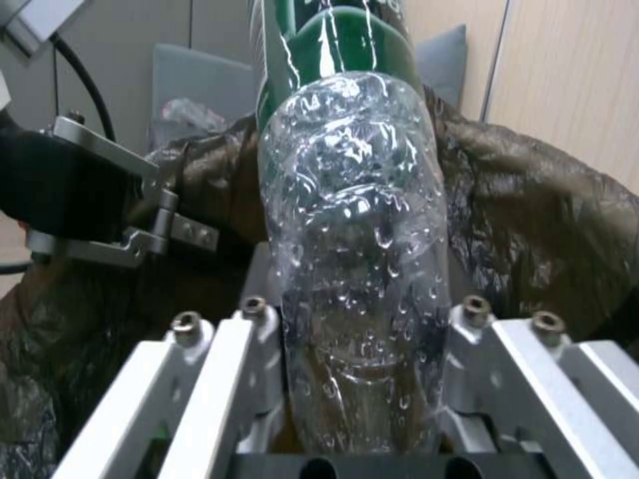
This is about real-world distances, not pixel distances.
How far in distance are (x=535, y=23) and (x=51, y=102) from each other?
1.783 metres

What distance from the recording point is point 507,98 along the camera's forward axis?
2.726ft

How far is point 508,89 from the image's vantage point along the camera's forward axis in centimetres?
82.8

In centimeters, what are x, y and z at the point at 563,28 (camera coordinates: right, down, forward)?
(54.0, -35.5, 71.7)

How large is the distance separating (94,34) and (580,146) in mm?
1786

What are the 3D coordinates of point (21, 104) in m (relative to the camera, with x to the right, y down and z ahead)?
(-1.245, -0.430, 1.345)

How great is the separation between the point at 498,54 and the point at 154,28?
1459 millimetres

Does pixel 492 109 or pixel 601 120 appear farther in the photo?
pixel 492 109

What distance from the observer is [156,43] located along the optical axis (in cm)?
151.8

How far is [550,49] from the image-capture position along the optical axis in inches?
29.16

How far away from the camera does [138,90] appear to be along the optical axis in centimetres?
152.2

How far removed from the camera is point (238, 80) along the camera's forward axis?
5.184 ft

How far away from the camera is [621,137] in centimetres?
63.7

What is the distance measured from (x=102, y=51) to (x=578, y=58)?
1727 millimetres

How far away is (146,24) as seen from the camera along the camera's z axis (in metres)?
1.488

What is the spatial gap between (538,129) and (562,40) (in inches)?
5.74

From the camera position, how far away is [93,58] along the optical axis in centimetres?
142.3

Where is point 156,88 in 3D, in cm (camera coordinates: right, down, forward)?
(-73.7, -51.5, 144.6)

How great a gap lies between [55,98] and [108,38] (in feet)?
0.969
